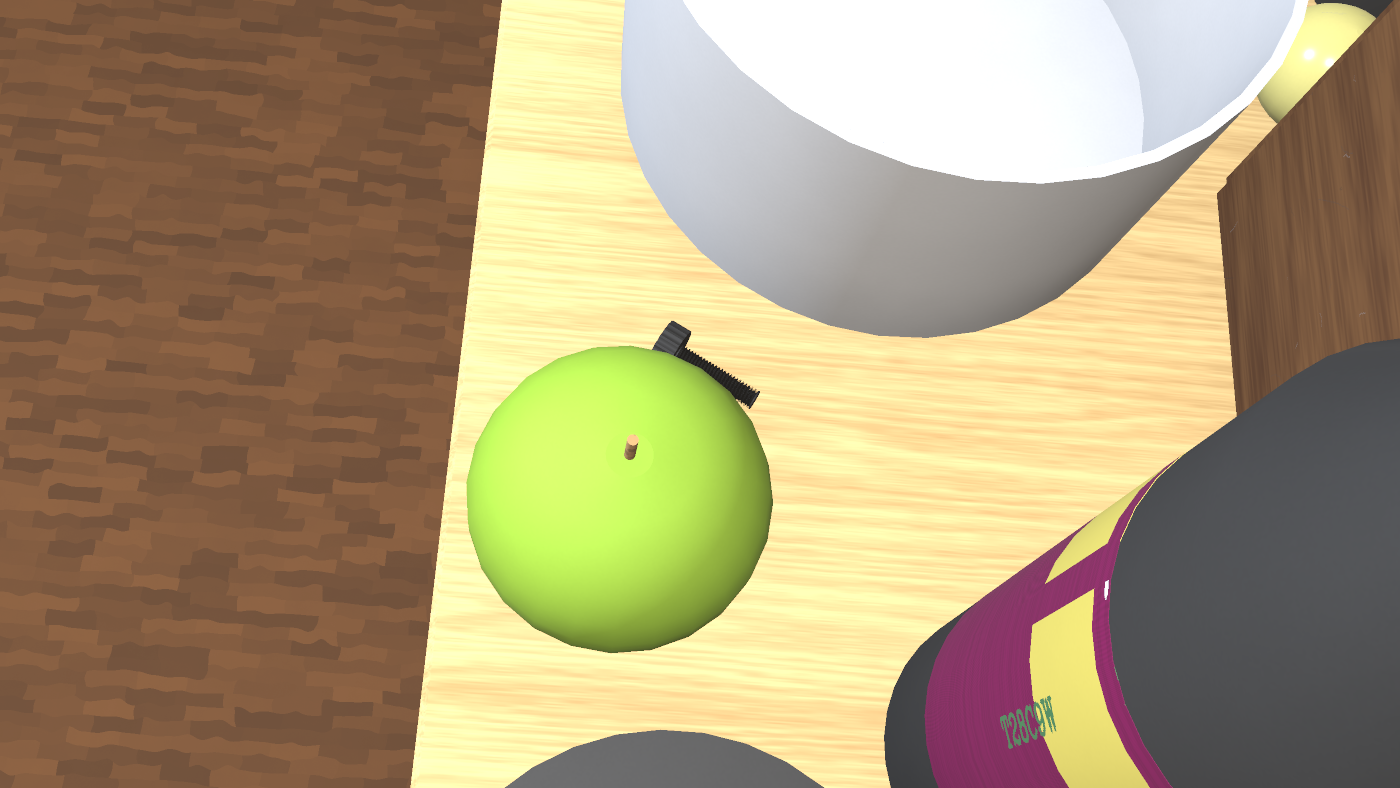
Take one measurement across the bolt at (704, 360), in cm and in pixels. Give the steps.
Actual span ≈ 3.1 cm
Endpoints: (661, 334), (758, 393)
Apparent span = √((758 − 661)² + (393 − 334)²) = 114 px
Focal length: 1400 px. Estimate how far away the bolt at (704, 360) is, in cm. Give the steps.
Distance from the camera = focal length × actual span / apparent span = 1400 × 3.1 / 114 = 38.1 cm
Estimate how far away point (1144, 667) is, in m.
0.209
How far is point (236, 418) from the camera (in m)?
1.056
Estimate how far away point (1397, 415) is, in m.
0.174
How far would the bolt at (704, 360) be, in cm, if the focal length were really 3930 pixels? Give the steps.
Distance from the camera = focal length × actual span / apparent span = 3930 × 3.1 / 114 = 106.9 cm
